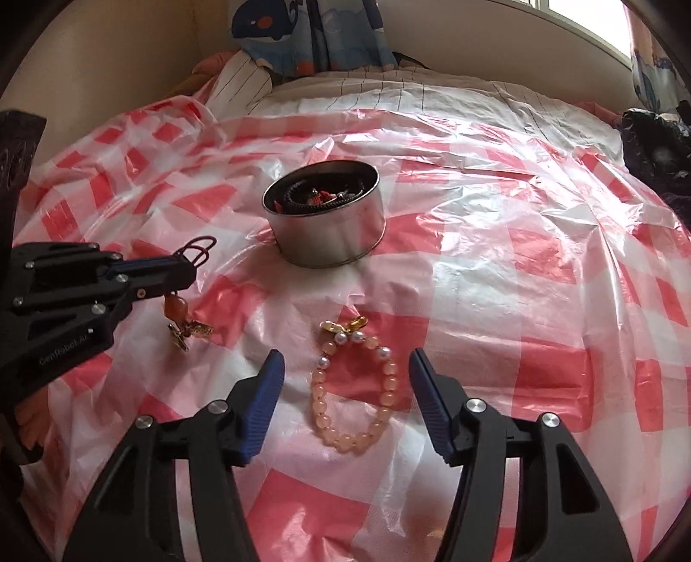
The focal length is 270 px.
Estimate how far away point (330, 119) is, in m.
0.387
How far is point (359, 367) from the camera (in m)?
0.143
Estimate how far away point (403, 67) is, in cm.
66.8
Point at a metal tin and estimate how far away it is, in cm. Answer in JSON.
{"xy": [327, 238], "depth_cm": 18.9}
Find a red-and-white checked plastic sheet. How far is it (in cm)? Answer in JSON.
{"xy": [538, 272], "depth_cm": 15.9}
